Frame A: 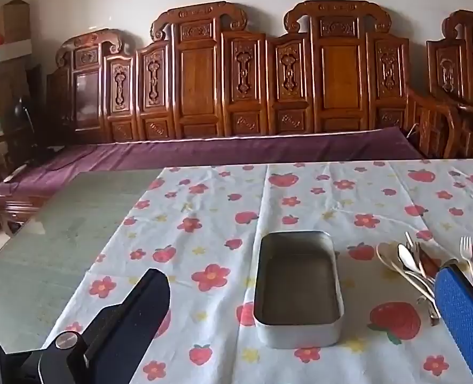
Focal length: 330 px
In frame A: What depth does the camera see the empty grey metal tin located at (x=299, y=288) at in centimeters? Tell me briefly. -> 51.4 cm, roughly.
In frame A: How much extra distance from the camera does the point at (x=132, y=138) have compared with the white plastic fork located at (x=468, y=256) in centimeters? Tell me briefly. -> Around 124.2 cm deeper.
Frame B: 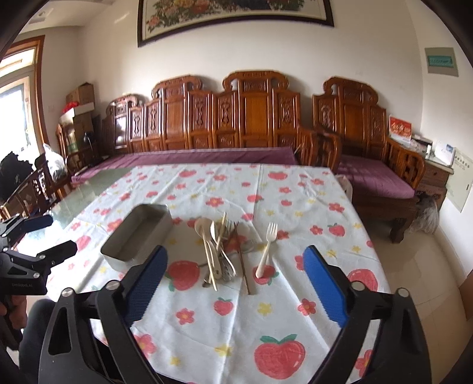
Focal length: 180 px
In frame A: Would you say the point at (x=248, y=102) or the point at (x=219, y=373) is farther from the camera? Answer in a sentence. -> My answer is the point at (x=248, y=102).
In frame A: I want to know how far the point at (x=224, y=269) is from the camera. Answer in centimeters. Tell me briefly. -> Approximately 58.2 cm.
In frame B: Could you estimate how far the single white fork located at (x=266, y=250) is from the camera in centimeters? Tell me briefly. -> Around 39.0 cm.
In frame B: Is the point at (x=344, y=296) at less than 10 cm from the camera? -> Yes
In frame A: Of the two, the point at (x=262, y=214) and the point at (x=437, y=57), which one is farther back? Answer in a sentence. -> It would be the point at (x=437, y=57).
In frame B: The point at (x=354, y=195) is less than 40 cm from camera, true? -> No
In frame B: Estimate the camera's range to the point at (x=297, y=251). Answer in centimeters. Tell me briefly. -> 38.1 cm, roughly.
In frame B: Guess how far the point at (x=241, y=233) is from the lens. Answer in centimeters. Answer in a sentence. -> Its depth is about 44.5 cm.
